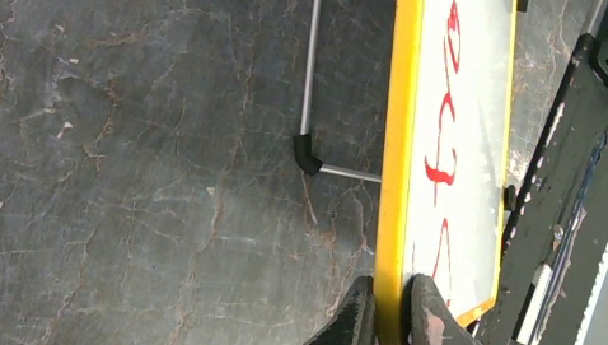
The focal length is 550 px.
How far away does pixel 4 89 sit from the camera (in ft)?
0.916

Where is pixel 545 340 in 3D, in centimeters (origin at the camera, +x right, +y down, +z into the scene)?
(19.8, 13.8, 41.9)

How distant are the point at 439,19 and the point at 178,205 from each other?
19.9cm

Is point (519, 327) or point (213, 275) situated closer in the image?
point (213, 275)

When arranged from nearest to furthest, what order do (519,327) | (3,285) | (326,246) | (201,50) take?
(3,285)
(201,50)
(326,246)
(519,327)

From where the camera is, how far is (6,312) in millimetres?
271

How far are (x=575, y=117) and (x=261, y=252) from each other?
12.17 inches

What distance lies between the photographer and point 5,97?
279 mm

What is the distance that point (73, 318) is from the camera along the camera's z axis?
28.2 centimetres

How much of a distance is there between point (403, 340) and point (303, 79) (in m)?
0.266

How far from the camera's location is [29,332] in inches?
10.80

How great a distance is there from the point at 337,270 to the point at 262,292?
1.99 inches

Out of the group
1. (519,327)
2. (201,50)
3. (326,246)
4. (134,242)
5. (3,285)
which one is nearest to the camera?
(3,285)

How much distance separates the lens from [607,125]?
1.554 feet

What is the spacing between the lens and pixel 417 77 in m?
0.129

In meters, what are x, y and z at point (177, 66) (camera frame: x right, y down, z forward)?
(-0.065, -0.055, 0.314)

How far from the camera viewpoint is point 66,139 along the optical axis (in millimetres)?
288

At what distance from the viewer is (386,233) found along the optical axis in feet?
0.408

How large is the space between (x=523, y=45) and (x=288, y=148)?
0.748 feet

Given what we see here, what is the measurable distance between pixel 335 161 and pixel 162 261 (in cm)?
11.8

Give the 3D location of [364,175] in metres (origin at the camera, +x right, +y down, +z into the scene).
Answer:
(0.040, 0.002, 0.356)

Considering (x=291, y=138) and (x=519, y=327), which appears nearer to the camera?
(x=291, y=138)

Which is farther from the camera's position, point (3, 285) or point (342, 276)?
point (342, 276)
